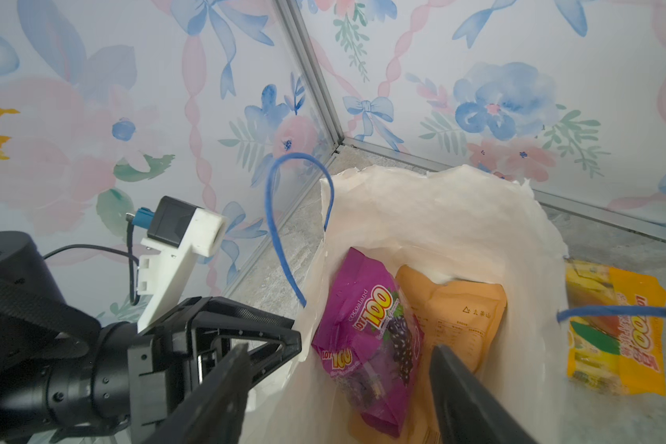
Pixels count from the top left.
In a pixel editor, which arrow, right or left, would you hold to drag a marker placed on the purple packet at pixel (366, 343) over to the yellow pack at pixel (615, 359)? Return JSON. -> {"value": "right"}
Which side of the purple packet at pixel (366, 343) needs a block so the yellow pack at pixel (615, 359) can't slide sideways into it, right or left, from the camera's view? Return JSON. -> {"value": "right"}
